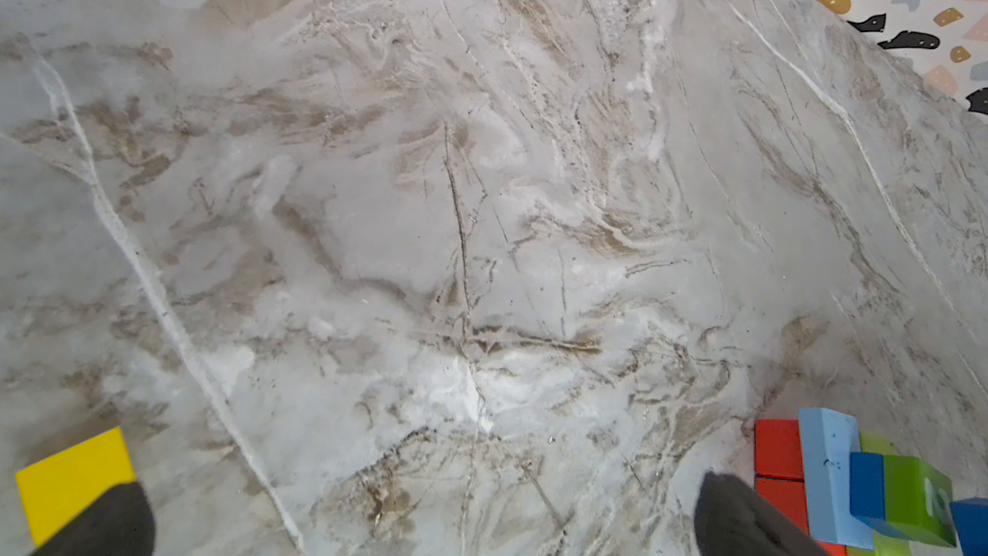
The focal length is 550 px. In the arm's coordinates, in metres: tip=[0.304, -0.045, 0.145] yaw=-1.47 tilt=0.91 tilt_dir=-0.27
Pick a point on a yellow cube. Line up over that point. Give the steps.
Yellow cube: at (74, 476)
Where the gripper would land: (263, 470)
Offset right in the picture ≈ -0.062 m
Offset up in the picture ≈ 0.000 m
Picture right, in the arm's axes = (cos(yaw), sin(yaw)) = (cos(-1.47), sin(-1.47)) = (0.101, -0.995)
Picture up, in the arm's axes = (-sin(yaw), cos(yaw)) = (0.995, 0.101)
Move = offset right × picture right + offset up × picture up = -0.062 × (0.101, -0.995) + 0.000 × (0.995, 0.101) = (-0.006, 0.062) m
Goal = tip + move = (0.304, -0.045) + (-0.006, 0.062) = (0.298, 0.017) m
Length of the move = √((-0.006)² + 0.062²) = 0.062 m
Lined up to begin with (within 0.02 m)? 0.062 ≥ 0.02, so no
